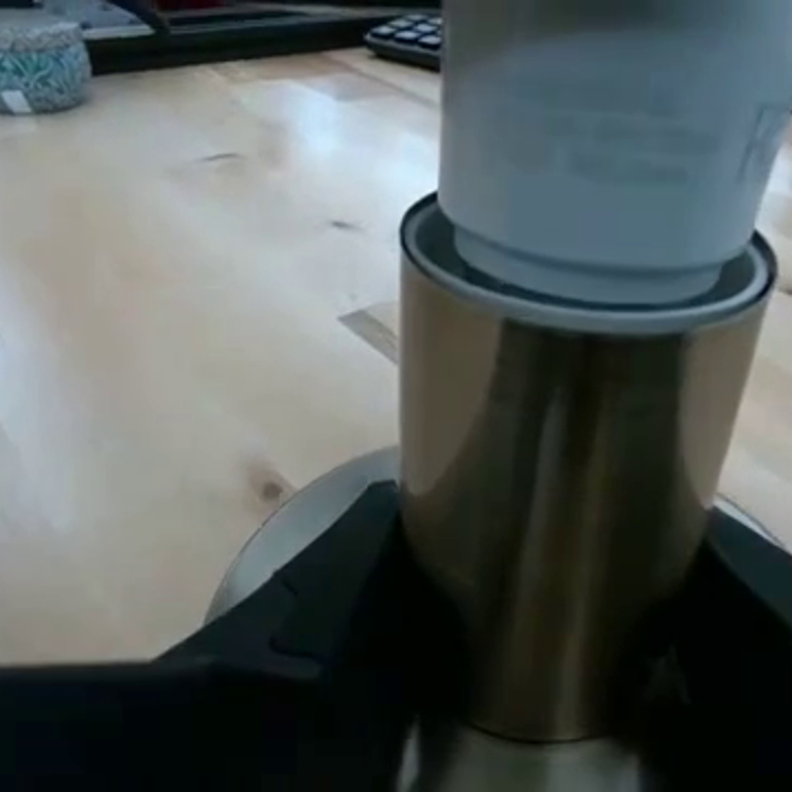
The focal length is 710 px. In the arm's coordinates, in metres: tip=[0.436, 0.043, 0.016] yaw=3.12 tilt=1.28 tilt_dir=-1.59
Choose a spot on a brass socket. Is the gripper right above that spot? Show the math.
Brass socket: at (575, 474)
Where the gripper would land: (536, 644)
Error right in the picture ≈ 0.000 m
Error up in the picture ≈ -0.026 m (measured parallel to the ground, though from here the point appears above the landing spot)
Picture right, in the arm's axes = (cos(yaw), sin(yaw)) = (cos(3.12), sin(3.12)) = (-1.000, 0.022)
Picture up, in the arm's axes = (-sin(yaw), cos(yaw)) = (-0.022, -1.000)
Move = error right × picture right + error up × picture up = 0.000 × (-1.000, 0.022) + (-0.026) × (-0.022, -1.000) = (0.001, 0.026) m
Target = tip + move = (0.436, 0.043) + (0.001, 0.026) = (0.437, 0.069) m
Distance to move = √(0.001² + 0.026²) = 0.026 m
Lined up (within 0.02 m)? 0.026 ≥ 0.02, so no
